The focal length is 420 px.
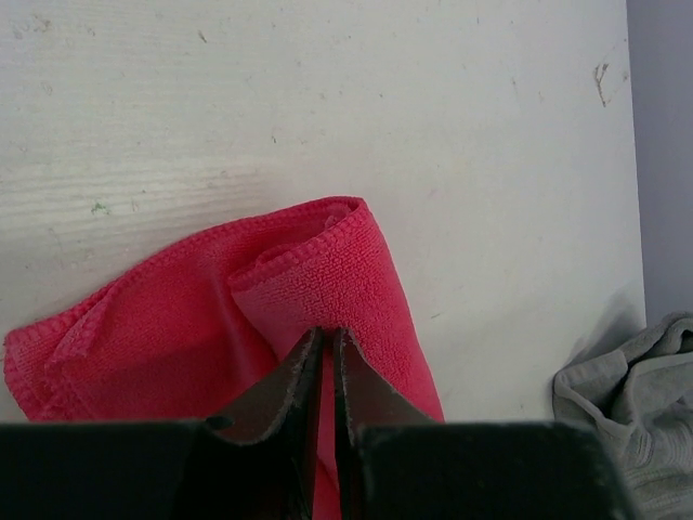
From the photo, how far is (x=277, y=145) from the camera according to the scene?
0.21 metres

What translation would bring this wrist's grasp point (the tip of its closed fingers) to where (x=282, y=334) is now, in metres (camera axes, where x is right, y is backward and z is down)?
(-0.018, -0.006, 0.001)

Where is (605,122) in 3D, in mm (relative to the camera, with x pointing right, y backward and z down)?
(277, -459, -154)

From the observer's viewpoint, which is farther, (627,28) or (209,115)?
(627,28)

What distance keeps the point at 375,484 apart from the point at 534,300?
0.37 metres

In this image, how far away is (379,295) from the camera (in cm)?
14.9

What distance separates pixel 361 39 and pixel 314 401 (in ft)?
0.74

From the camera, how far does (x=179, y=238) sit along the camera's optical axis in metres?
0.18

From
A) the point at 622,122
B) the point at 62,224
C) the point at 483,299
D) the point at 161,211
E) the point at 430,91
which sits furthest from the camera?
the point at 622,122

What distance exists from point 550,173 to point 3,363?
40.3 cm

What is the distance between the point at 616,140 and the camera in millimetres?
478

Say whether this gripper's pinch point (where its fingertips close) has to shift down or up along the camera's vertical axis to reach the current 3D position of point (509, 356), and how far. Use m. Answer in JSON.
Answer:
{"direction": "down", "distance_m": 0.052}

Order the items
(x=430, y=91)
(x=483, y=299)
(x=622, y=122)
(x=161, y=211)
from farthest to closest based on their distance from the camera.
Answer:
(x=622, y=122) > (x=483, y=299) > (x=430, y=91) > (x=161, y=211)

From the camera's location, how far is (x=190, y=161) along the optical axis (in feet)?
0.61

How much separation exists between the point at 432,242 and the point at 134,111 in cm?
18.9

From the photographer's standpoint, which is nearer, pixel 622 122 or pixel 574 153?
pixel 574 153

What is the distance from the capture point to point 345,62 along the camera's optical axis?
0.24 meters

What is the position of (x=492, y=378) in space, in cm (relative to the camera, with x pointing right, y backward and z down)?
(10.9, -33.1, 9.1)

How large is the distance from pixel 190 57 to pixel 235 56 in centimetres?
2.2

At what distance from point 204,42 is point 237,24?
0.02m

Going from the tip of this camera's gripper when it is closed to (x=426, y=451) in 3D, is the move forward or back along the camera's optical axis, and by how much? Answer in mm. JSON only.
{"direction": "back", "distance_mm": 116}

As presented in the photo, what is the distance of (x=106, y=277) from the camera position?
166 mm

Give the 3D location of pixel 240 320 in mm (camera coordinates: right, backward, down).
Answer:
(-48, -181, 24)

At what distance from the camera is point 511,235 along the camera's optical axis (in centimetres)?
34.6

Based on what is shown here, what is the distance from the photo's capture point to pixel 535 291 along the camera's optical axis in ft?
1.22

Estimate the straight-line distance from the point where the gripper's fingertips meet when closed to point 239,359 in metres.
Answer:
0.06
